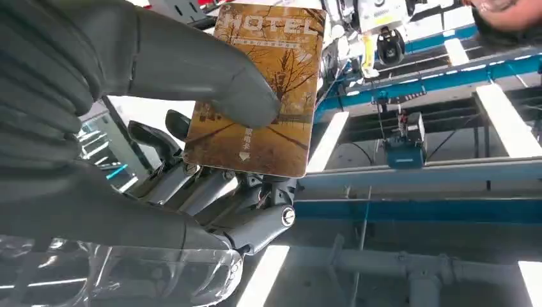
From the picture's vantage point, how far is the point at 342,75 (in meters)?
4.723

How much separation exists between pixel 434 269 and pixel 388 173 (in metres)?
0.812

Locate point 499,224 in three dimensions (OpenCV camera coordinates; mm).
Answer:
(1583, 478, 1899)

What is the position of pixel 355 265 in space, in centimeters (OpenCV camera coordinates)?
(60.4, 78.5, 198.0)

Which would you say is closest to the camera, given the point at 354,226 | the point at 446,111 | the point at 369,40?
the point at 369,40

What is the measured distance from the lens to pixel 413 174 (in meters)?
2.194

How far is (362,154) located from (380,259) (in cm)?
141.5

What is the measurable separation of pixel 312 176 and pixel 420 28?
4301 mm

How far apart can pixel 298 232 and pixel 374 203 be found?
2.313ft

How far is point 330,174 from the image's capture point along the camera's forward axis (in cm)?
258.9

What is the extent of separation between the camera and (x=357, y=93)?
4.240 meters

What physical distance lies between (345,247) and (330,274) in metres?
0.262

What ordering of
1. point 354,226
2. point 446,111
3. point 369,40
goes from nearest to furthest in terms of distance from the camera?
point 369,40 < point 354,226 < point 446,111

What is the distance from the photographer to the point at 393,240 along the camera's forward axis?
2.143 metres

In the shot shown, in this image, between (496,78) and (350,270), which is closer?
(350,270)

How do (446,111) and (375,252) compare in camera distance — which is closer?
(375,252)

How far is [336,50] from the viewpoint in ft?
16.530

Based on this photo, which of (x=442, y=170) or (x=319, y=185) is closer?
(x=442, y=170)

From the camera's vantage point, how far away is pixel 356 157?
3081mm

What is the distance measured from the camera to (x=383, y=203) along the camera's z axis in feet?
7.098

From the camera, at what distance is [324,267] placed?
2.088 meters

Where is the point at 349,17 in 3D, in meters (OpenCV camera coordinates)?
(0.513, -0.917, 1.817)

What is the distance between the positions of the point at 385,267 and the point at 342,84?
3.346 meters
